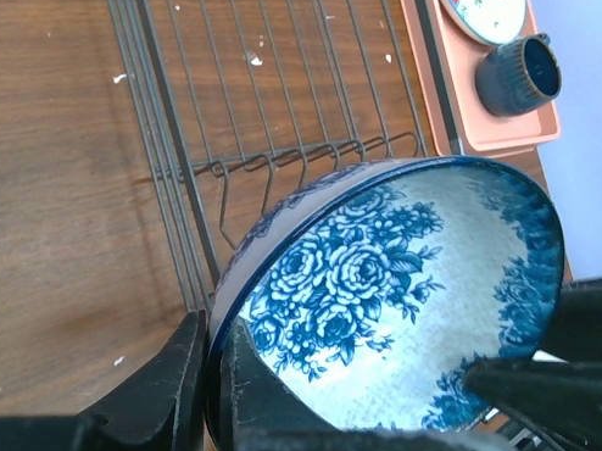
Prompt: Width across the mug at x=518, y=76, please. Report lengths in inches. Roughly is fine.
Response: 4

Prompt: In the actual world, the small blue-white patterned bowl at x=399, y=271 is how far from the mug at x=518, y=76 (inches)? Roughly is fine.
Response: 19

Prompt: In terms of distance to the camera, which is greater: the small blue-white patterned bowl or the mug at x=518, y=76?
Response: mug

